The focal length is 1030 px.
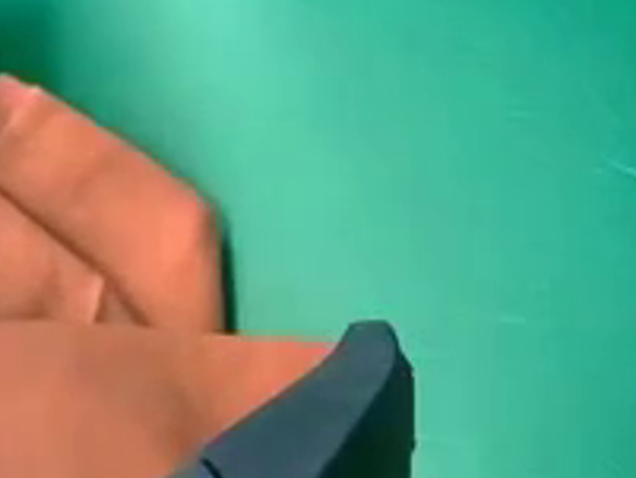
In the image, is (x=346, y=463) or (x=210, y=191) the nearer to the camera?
(x=346, y=463)

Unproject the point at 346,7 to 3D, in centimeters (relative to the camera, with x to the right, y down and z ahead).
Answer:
(0.9, -6.7, 30.1)

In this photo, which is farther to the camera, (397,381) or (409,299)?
(409,299)

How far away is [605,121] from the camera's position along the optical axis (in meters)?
0.26

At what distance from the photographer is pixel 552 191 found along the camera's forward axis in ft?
0.85

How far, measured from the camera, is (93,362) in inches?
9.13

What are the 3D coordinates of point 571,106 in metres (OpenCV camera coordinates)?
(0.068, -0.036, 0.269)

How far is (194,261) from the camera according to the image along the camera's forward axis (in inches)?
10.36

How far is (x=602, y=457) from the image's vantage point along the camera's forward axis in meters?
0.23

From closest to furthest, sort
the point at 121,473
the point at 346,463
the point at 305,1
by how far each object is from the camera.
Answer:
the point at 346,463, the point at 121,473, the point at 305,1

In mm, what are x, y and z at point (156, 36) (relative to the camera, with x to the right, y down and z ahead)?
(-46, -60, 313)

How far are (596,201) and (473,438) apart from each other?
0.223 ft

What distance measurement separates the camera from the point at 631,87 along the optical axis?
0.27m

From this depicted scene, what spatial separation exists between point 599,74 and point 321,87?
7.8cm

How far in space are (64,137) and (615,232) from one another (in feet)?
0.46

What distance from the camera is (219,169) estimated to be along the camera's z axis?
0.29 metres

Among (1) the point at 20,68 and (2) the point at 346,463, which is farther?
(1) the point at 20,68

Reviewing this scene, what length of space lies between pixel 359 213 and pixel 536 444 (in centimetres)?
7.7

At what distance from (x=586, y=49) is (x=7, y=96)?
5.95 inches

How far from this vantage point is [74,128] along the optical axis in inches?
10.61

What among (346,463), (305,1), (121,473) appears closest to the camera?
(346,463)

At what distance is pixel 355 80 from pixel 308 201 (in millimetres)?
39

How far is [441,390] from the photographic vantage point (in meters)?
0.25
